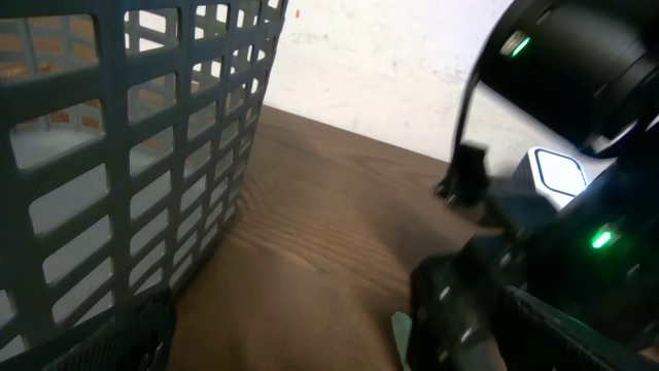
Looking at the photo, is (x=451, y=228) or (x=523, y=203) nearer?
(x=523, y=203)

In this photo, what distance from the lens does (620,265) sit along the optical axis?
0.437 feet

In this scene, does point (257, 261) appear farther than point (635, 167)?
Yes

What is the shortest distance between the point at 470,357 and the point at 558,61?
13.7 cm

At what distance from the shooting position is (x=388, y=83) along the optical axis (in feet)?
1.854

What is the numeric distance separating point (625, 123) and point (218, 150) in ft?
0.656

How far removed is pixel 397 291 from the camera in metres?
0.327

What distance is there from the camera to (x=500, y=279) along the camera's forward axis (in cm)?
16.3

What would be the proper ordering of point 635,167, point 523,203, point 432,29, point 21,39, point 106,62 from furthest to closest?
point 432,29
point 21,39
point 523,203
point 635,167
point 106,62

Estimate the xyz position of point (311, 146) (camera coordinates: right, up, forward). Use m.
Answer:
(-0.033, 0.062, 0.531)

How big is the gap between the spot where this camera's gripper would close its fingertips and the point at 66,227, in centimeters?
8.7

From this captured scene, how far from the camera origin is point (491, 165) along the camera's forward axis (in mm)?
593

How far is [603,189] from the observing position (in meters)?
0.139

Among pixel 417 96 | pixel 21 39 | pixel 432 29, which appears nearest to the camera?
pixel 21 39

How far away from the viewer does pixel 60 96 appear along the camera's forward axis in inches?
3.36

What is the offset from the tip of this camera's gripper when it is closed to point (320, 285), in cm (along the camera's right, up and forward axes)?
(-1.0, -5.9, 21.5)

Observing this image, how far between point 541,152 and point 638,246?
16.84 inches

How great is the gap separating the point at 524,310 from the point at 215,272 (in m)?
0.266

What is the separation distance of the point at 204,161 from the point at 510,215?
178 mm

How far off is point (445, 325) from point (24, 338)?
16.4 cm

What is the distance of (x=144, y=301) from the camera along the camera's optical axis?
86 mm

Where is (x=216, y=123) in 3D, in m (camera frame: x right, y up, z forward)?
(-0.064, 0.035, 0.186)

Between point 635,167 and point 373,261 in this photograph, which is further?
point 373,261

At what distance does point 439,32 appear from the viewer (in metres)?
0.513

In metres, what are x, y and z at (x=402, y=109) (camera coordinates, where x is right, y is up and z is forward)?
(0.122, 0.133, 0.581)

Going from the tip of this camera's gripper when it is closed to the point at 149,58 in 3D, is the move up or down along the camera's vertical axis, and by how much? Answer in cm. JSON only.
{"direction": "up", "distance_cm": 7.6}

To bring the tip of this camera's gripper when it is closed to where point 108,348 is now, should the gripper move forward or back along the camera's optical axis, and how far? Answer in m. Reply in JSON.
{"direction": "back", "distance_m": 0.022}
